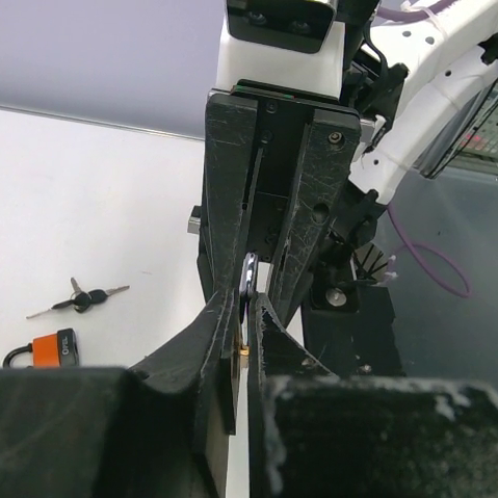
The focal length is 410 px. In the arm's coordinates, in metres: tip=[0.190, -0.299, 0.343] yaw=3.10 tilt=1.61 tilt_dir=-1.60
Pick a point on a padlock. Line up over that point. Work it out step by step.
Padlock: at (53, 350)
Going straight down, the gripper lands at: (182, 487)
Gap right in the picture: about -0.155 m
Gap up in the picture: about 0.116 m
Picture right, in the arm's axes = (cos(yaw), sin(yaw)) = (cos(3.10), sin(3.10)) = (-0.999, 0.042)
Picture up, in the arm's axes = (-sin(yaw), cos(yaw)) = (-0.042, -0.999)
Move = gap right * picture right + gap up * picture up = -0.155 * (-0.999, 0.042) + 0.116 * (-0.042, -0.999) = (0.150, -0.122) m
Goal = tip + move = (0.190, -0.299) + (0.150, -0.122) = (0.340, -0.421) m
Distance to move = sqrt(0.150^2 + (-0.122)^2) = 0.193 m
Lined up before the move (within 0.02 m)? 0.193 >= 0.02, so no
